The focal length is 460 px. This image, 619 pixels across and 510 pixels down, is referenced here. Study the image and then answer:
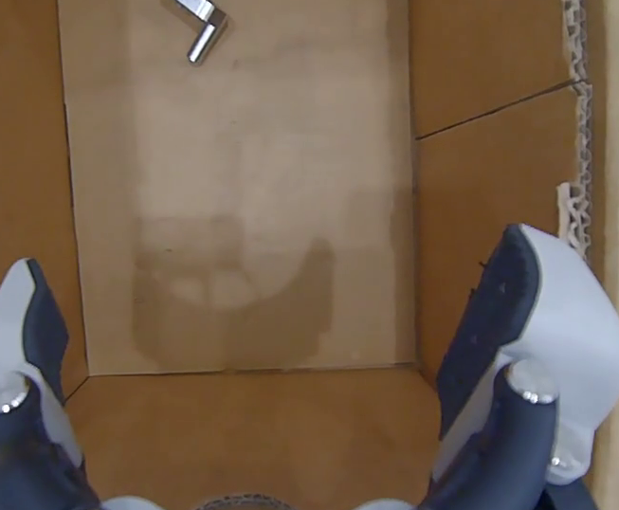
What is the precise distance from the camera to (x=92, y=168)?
10.74 inches

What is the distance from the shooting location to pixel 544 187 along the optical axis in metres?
0.152

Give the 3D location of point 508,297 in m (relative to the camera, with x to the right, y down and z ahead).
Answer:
(0.038, 0.008, 0.090)

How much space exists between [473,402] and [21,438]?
0.244 feet

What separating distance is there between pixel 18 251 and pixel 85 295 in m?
0.072

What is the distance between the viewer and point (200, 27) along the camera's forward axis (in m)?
0.265

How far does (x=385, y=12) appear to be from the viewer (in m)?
0.272

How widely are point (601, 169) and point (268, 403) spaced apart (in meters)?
0.199

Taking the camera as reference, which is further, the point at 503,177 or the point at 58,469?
the point at 503,177

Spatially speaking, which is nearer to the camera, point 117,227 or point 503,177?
point 503,177

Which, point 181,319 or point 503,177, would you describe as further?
point 181,319

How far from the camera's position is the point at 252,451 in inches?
8.47

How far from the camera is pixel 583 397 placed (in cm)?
7.9

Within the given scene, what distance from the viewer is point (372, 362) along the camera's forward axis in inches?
11.93

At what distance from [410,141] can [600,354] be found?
221 mm

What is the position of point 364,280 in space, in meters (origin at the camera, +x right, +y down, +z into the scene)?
(0.034, 0.016, 0.295)

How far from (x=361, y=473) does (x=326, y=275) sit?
0.125 meters

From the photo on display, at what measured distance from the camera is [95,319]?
28.6cm

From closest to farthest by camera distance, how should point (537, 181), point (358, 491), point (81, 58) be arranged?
point (537, 181) → point (358, 491) → point (81, 58)

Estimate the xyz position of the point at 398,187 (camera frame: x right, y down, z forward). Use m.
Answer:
(0.055, -0.042, 0.288)

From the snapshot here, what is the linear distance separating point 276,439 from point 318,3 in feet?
0.816

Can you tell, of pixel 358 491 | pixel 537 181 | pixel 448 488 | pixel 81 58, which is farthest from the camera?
pixel 81 58

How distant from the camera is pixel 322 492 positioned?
18.5cm
